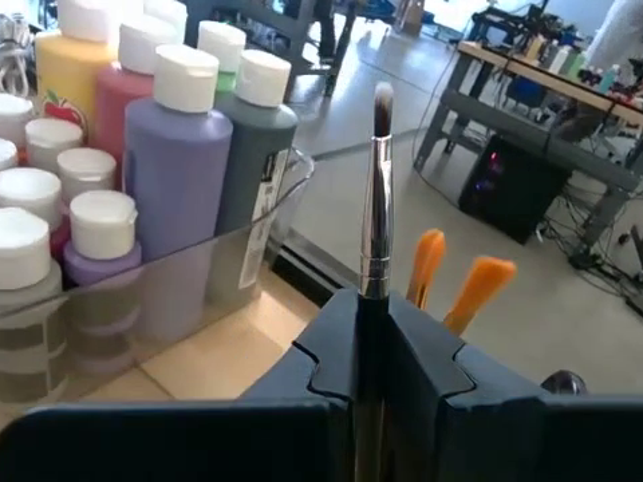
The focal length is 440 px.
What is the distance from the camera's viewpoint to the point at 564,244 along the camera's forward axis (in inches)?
100.51

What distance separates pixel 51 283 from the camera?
0.614 ft

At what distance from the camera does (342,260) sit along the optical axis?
1.896 meters

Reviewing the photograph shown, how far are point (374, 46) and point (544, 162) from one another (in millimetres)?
3251

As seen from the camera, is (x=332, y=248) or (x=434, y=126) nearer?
(x=332, y=248)

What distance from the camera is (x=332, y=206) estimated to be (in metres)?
2.245

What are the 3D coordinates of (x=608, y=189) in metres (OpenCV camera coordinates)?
(1.643, -0.295, 2.426)

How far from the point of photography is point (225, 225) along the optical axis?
0.253 meters

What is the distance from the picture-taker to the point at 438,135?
2.861 meters

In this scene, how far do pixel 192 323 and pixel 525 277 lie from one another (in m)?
2.242

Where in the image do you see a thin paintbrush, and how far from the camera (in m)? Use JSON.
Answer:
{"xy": [378, 201], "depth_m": 0.092}

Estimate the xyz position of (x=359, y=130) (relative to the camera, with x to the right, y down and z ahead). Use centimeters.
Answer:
(28.5, -82.1, 322.9)

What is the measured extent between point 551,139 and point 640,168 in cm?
54.8

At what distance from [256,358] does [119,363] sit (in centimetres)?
8.1

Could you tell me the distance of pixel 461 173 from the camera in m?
2.985

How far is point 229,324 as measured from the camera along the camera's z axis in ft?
0.986

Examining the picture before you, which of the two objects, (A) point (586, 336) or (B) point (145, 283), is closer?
(B) point (145, 283)
